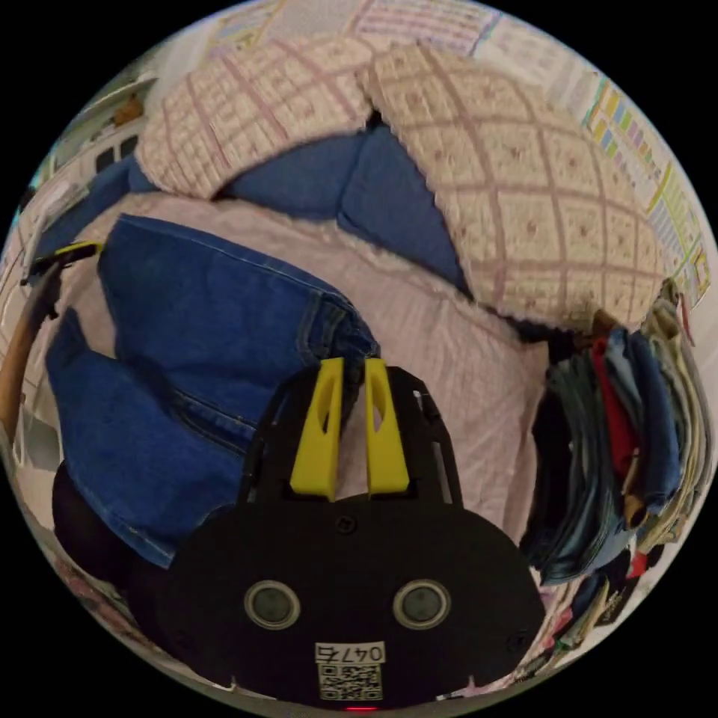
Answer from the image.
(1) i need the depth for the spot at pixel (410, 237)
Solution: Measured from the camera, the spot at pixel (410, 237) is 415mm away.
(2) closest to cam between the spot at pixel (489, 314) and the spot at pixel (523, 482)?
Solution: In the depth comparison of the spot at pixel (489, 314) and the spot at pixel (523, 482), the closer one is the spot at pixel (523, 482).
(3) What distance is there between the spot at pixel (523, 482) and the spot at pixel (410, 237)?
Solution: From the spot at pixel (523, 482) to the spot at pixel (410, 237) it is 564mm.
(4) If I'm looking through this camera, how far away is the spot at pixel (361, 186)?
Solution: As far as I can tell, the spot at pixel (361, 186) is 394mm from the camera.
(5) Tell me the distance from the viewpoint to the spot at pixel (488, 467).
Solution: The estimated depth of the spot at pixel (488, 467) from the camera is 307mm.
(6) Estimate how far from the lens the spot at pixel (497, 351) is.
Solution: Looking through the camera, the spot at pixel (497, 351) is about 438mm away.
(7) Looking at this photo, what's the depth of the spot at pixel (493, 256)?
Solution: The camera's distance to the spot at pixel (493, 256) comes out to 359mm.
